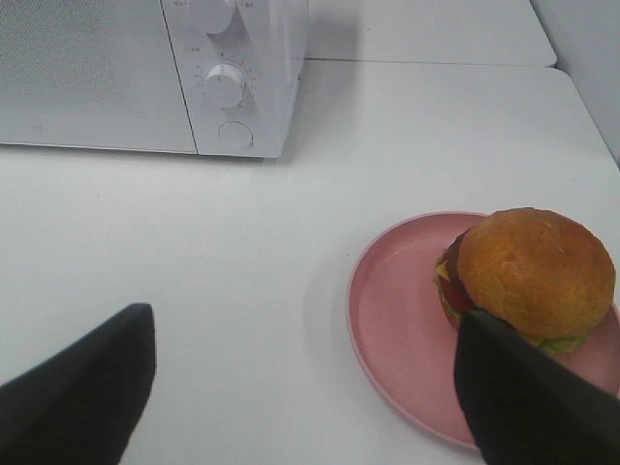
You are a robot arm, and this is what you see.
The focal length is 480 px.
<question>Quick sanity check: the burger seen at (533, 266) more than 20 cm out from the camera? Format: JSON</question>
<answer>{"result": true}</answer>
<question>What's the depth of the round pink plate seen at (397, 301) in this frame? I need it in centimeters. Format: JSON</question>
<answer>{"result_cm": 40.0}</answer>
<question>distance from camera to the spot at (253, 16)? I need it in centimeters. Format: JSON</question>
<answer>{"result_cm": 41.3}</answer>
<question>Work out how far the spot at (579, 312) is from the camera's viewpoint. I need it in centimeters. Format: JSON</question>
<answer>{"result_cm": 29.8}</answer>
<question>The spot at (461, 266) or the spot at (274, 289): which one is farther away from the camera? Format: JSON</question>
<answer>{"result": "spot at (274, 289)"}</answer>
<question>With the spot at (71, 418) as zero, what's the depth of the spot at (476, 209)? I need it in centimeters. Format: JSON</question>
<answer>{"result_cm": 40.0}</answer>
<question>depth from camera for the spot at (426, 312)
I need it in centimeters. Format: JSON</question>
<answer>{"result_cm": 39.2}</answer>
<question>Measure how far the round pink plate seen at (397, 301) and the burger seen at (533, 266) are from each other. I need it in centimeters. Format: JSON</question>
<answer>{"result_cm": 12.2}</answer>
